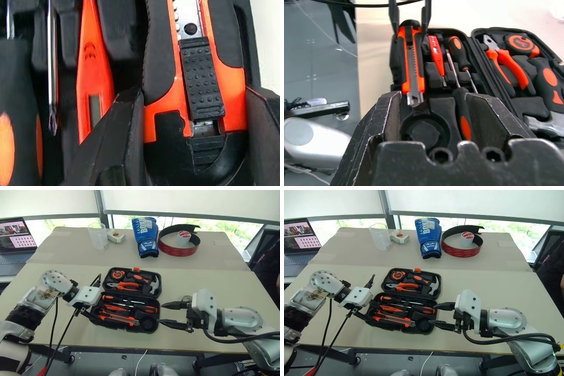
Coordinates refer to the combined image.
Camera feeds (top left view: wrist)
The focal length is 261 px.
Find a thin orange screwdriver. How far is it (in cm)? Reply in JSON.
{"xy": [94, 76], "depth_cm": 11.3}
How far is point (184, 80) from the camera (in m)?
0.098
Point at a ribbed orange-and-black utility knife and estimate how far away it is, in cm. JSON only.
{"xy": [187, 53], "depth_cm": 10.0}
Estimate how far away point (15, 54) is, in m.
0.120
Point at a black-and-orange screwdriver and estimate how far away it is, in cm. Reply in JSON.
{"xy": [11, 131], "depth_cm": 11.0}
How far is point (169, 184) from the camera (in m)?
0.090
